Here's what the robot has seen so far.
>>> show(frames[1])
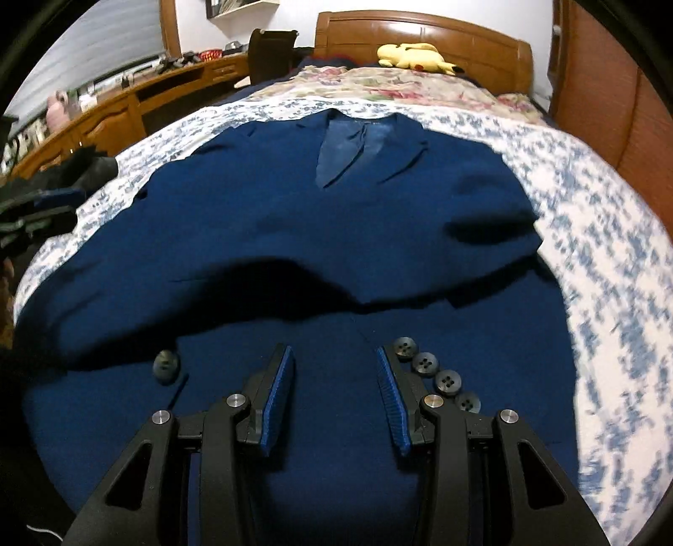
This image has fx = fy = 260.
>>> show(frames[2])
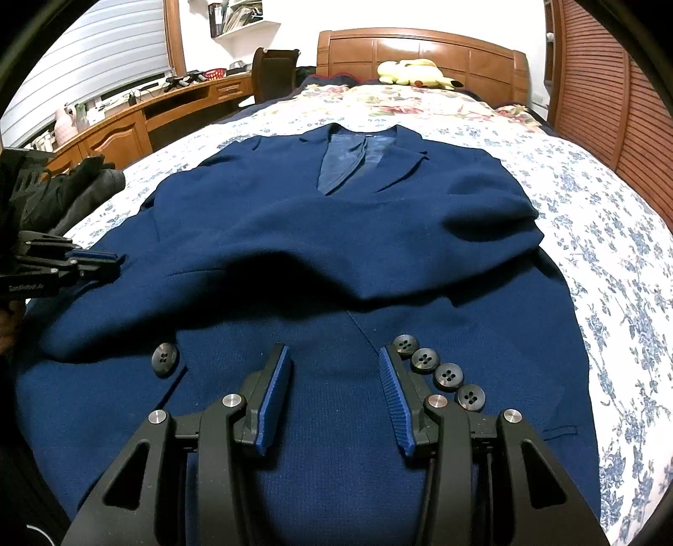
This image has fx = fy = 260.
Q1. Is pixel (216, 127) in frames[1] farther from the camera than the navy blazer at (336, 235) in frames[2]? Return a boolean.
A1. True

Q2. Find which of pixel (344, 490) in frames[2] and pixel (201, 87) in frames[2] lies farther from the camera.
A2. pixel (201, 87) in frames[2]

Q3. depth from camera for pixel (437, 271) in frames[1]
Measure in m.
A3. 0.167

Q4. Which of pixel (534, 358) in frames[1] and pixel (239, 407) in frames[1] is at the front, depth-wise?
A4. pixel (239, 407) in frames[1]

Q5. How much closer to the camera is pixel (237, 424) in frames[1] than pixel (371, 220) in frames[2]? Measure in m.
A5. 0.089

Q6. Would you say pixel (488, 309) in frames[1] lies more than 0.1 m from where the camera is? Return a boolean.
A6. True

